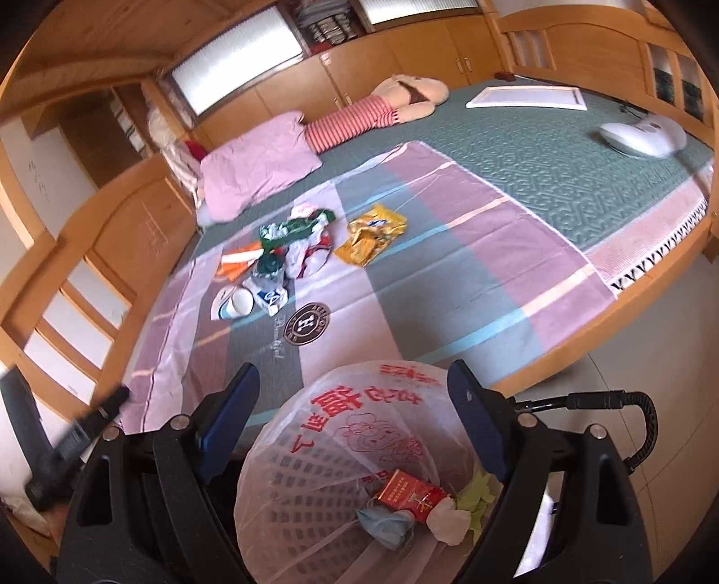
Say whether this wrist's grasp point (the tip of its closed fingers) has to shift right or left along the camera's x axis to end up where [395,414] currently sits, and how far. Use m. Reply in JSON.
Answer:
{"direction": "right", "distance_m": 0.039}

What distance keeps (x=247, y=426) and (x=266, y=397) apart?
2.08 inches

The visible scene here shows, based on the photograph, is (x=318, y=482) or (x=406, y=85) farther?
(x=406, y=85)

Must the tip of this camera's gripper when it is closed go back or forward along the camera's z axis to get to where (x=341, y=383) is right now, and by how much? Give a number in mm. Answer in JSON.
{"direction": "forward", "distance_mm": 119}

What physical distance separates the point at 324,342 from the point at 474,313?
0.20 meters

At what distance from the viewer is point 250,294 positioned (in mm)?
497

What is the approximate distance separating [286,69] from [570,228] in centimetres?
147.6

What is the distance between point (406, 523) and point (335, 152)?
115.1cm

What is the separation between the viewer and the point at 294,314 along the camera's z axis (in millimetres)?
439

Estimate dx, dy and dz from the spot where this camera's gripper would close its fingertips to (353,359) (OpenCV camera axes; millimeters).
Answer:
(-5, 47, 207)

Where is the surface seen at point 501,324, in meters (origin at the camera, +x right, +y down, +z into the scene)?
(0.165, 0.037, 0.284)

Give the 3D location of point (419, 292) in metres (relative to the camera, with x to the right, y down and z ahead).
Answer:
(0.085, 0.000, 0.363)

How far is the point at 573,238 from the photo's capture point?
0.30 m

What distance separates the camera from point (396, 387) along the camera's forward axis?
23.5 centimetres

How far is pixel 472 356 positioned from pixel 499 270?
126mm

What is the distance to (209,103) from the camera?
1.15 metres

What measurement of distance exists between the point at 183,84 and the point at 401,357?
1.80 m

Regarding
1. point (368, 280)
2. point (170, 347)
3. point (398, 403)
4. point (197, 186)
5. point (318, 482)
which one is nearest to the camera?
point (398, 403)

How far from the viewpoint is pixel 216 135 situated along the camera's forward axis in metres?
1.24

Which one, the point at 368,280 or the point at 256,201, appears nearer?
the point at 368,280

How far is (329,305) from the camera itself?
41.8cm

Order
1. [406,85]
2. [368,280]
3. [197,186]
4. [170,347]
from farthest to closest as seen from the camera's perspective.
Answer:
[197,186] → [406,85] → [170,347] → [368,280]

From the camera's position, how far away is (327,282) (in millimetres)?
457

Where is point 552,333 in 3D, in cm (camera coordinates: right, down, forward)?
(22.0, 4.7, 25.2)

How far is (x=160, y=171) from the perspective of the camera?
91.5 centimetres

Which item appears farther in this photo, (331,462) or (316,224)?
(316,224)

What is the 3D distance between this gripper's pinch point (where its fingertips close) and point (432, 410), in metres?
0.15
